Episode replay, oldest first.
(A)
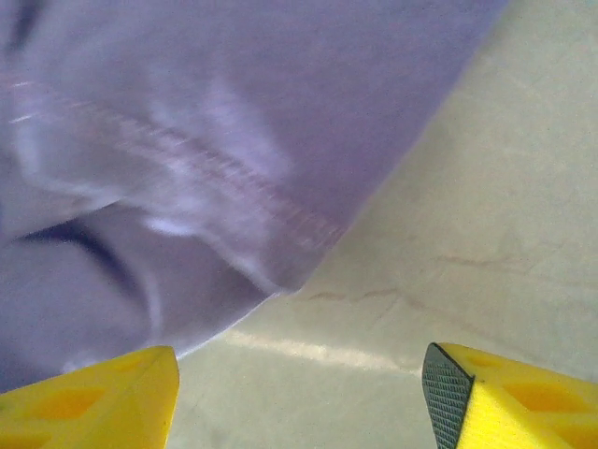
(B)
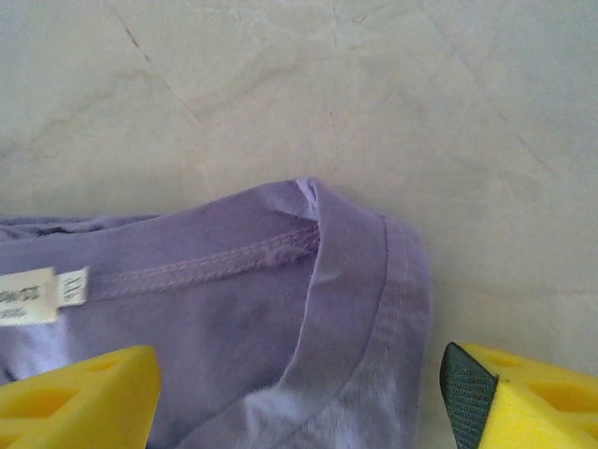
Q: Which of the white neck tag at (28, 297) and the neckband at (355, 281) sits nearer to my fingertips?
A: The neckband
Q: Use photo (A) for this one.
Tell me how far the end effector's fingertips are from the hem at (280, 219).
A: Approx. 4.3 centimeters
